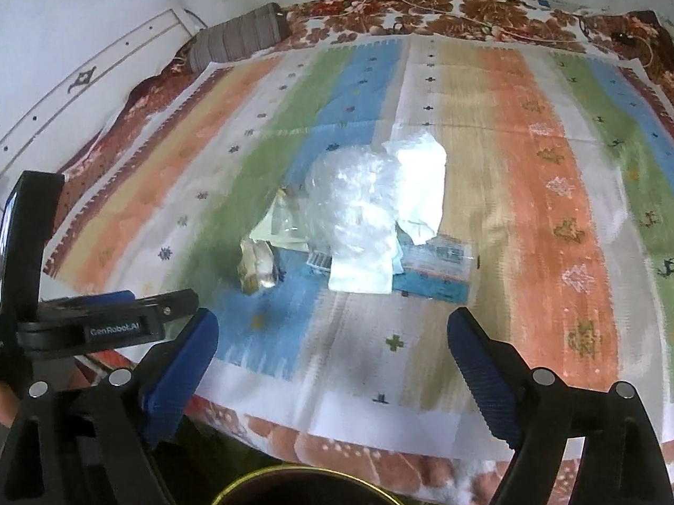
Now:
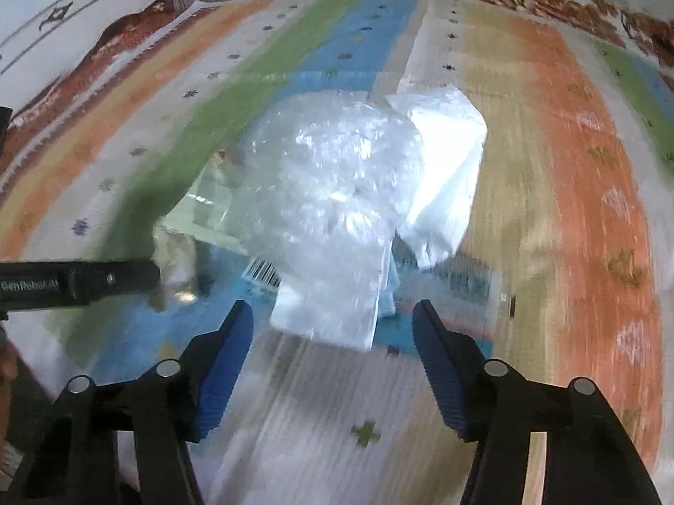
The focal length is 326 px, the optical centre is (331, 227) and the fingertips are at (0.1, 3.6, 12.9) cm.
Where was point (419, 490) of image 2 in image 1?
[432, 377]
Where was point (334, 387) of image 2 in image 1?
[371, 318]
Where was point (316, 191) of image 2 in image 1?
[350, 201]
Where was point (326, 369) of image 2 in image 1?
[365, 308]
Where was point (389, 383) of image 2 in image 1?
[405, 312]
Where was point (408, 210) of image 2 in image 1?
[400, 208]
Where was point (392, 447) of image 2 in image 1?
[411, 350]
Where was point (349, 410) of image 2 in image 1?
[382, 330]
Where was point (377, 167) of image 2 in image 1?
[380, 186]
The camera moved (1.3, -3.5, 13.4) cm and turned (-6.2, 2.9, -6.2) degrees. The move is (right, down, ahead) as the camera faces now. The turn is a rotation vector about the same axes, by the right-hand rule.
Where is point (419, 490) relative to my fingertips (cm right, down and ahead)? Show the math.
Match in image 1: (432, 377)
Lens distortion: too large to triangulate
Estimated depth ≈ 12.7 cm
Right of the camera ≈ 4.7 cm
Down from the camera ≈ 14.2 cm
Offset = (right, down, depth) - fingertips = (4.7, 14.2, 12.7) - (0.1, 3.6, 12.9) = (4.6, 10.6, -0.2) cm
Between the fingers? no
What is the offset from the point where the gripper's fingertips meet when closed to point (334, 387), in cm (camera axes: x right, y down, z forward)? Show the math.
Match in image 1: (371, 318)
Lens distortion: too large to triangulate
Estimated depth ≈ 17.0 cm
Right of the camera ≈ 0.1 cm
Down from the camera ≈ 9.2 cm
Offset = (right, down, depth) - fingertips = (0.1, 9.2, 17.0) - (0.1, 3.6, 12.9) = (0.0, 5.6, 4.1) cm
Between the fingers? no
